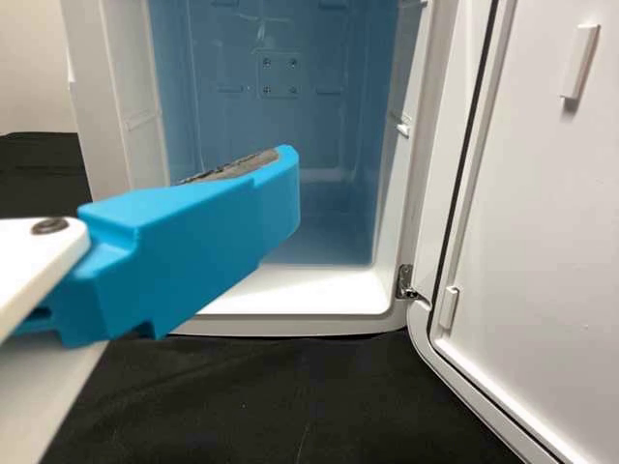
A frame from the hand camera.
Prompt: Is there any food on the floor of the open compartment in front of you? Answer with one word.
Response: No

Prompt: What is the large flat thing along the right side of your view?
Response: It is an open door on a hinge.

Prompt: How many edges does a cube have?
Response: Twelve edges.

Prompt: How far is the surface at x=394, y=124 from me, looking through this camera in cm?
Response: 36.1

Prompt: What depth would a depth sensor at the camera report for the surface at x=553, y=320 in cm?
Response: 24.6

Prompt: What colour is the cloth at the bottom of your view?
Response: Black.

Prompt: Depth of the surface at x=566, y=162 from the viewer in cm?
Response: 22.3

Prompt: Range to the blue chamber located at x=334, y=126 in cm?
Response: 51.1

